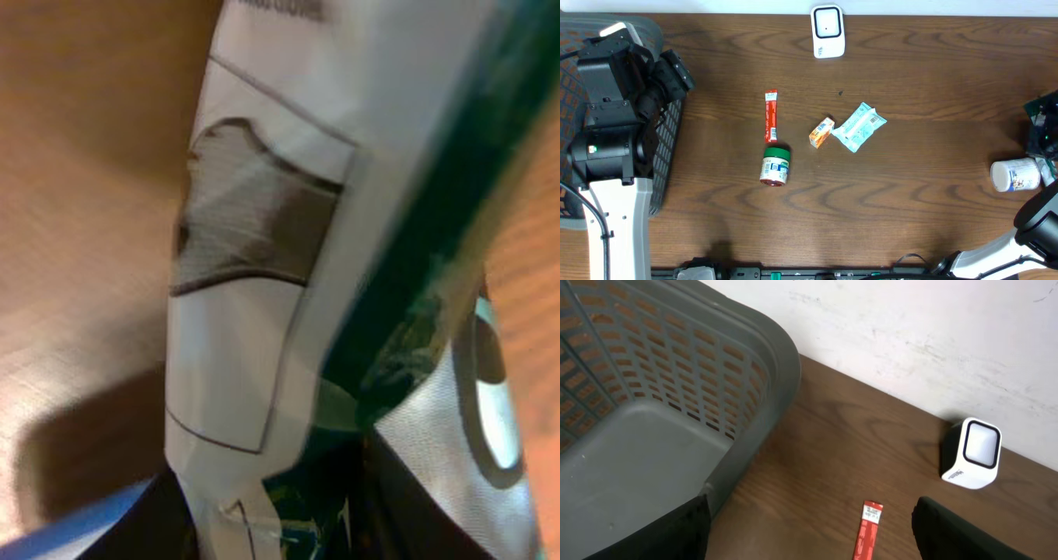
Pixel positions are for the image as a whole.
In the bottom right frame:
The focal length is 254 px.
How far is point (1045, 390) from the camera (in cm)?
45.9
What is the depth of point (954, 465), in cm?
48.0
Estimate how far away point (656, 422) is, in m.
0.418
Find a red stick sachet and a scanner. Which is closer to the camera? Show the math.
Red stick sachet: at (869, 529), depth ≈ 43.5 cm
Scanner: at (971, 453), depth ≈ 48.2 cm
Comparison: 43.5 < 48.2
Closer to the camera: red stick sachet
